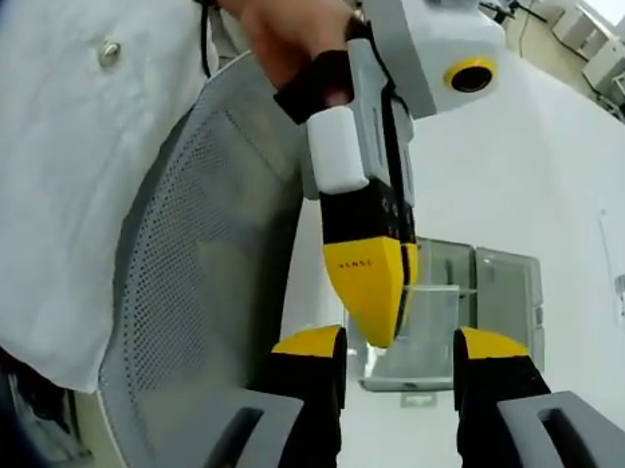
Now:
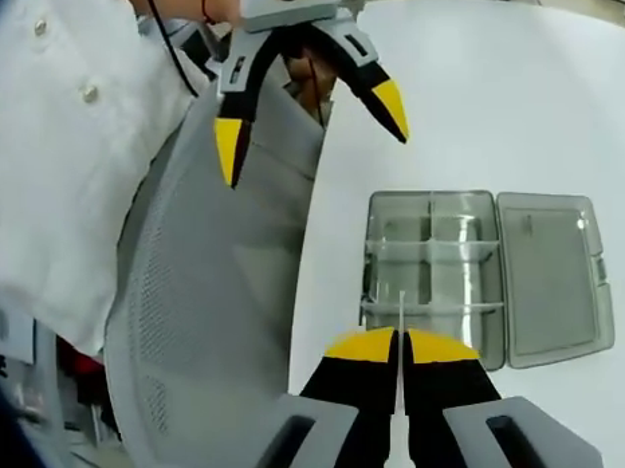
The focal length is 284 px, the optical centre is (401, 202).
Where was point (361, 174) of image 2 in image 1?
hidden
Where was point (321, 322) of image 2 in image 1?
hidden
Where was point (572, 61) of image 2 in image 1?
[540, 126]
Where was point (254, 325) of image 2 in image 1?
[240, 342]
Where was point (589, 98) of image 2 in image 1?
[547, 166]
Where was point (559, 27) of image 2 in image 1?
[535, 88]
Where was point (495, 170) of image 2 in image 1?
[466, 220]
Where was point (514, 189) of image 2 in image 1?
[484, 244]
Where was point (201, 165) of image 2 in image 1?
[202, 163]
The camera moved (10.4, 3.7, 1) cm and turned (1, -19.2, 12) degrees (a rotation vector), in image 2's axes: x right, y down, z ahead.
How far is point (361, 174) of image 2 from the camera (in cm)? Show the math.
In image 1: hidden, so can't triangulate
Depth ≈ 33.9 cm
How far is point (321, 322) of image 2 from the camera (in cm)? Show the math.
In image 1: hidden, so can't triangulate
Depth ≈ 25.7 cm
